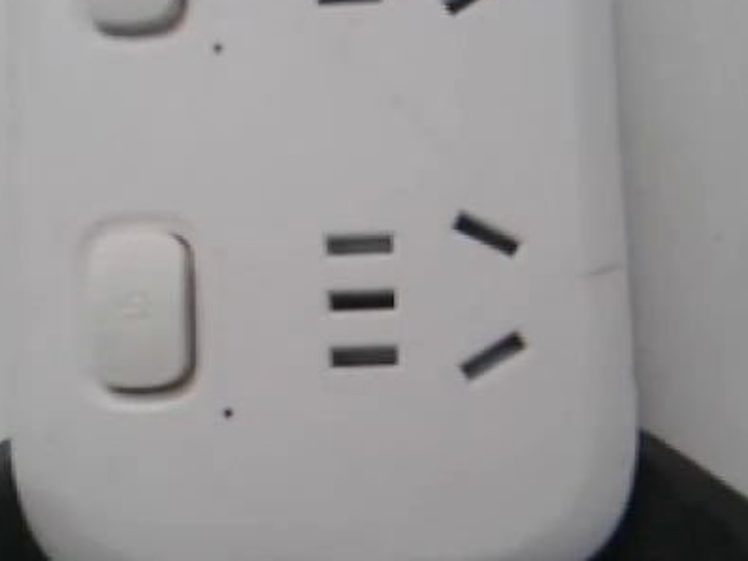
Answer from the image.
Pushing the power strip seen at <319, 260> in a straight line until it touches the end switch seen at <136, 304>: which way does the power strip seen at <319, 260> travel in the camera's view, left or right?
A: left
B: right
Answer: A
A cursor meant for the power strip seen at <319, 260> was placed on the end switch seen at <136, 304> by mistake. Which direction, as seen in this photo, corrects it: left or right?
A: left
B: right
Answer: B
